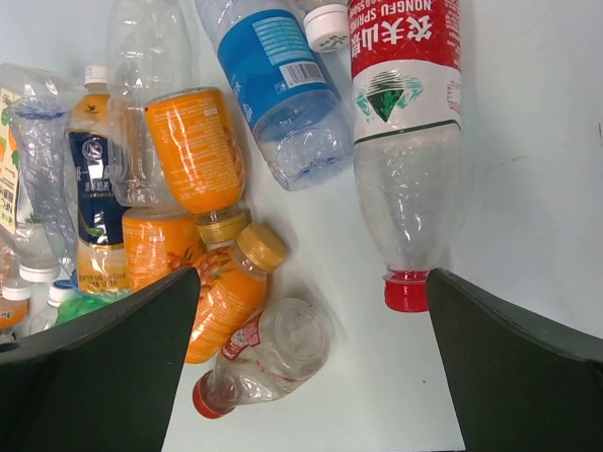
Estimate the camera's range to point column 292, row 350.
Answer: 272 millimeters.
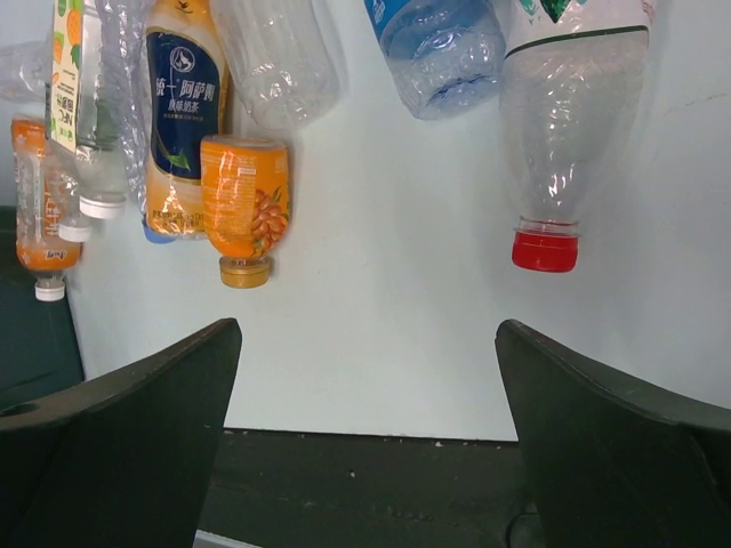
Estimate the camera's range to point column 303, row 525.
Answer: 409 millimeters.
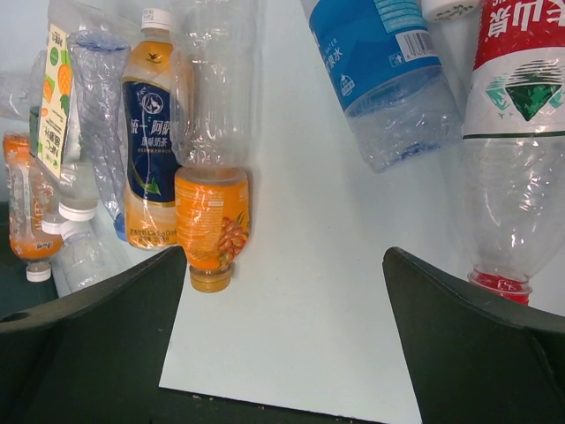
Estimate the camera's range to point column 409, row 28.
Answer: 187 millimeters.
